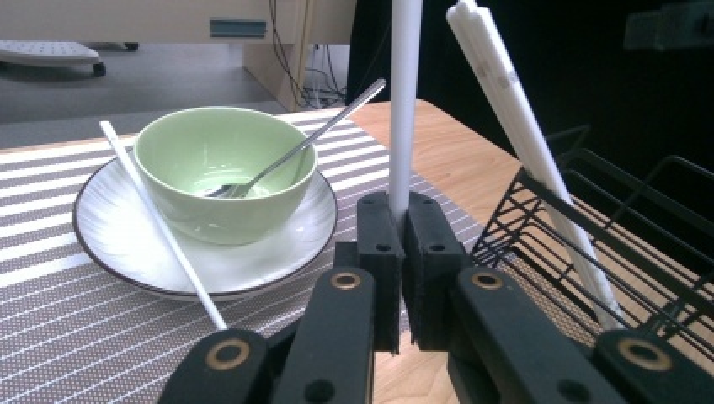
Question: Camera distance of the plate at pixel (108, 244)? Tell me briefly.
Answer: Maybe 239 millimeters.

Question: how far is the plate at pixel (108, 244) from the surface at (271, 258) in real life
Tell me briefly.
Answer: About 106 millimeters, straight-line.

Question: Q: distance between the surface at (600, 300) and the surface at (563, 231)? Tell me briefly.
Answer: ~55 millimeters

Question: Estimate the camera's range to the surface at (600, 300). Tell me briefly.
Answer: I'd estimate 214 millimeters.

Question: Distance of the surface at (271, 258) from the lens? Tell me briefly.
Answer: I'd estimate 271 millimeters.

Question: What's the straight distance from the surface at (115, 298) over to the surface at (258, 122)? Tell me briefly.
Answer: It comes to 164 millimeters.

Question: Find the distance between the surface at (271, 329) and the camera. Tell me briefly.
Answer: 235 millimeters from the camera.

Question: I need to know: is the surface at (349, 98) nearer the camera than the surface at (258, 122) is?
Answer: Nope.

